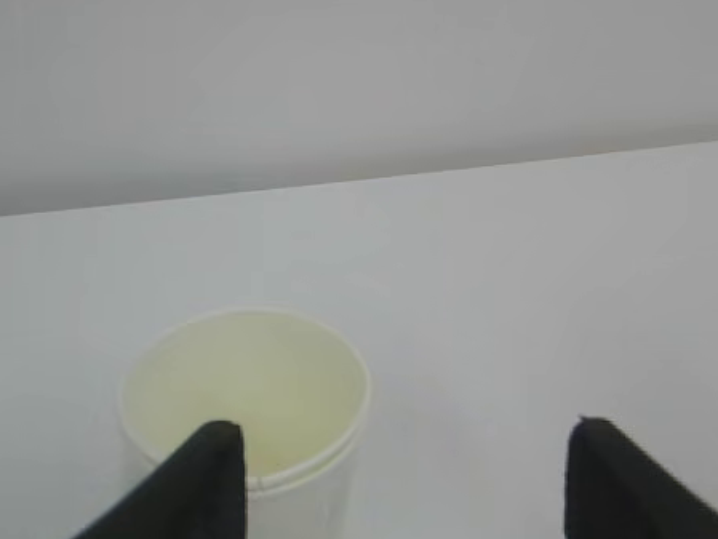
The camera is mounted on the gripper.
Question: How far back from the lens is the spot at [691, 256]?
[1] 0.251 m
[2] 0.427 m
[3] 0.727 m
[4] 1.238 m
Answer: [2] 0.427 m

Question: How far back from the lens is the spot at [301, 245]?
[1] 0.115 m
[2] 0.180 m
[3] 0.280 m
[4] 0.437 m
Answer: [4] 0.437 m

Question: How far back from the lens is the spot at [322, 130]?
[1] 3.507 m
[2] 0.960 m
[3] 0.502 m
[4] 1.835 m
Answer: [3] 0.502 m

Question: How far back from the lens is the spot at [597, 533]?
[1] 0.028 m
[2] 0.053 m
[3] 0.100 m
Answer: [3] 0.100 m

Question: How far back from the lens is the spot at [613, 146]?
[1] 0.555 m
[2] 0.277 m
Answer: [1] 0.555 m

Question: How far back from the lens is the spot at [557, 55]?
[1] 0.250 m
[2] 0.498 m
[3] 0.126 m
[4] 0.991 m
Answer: [2] 0.498 m

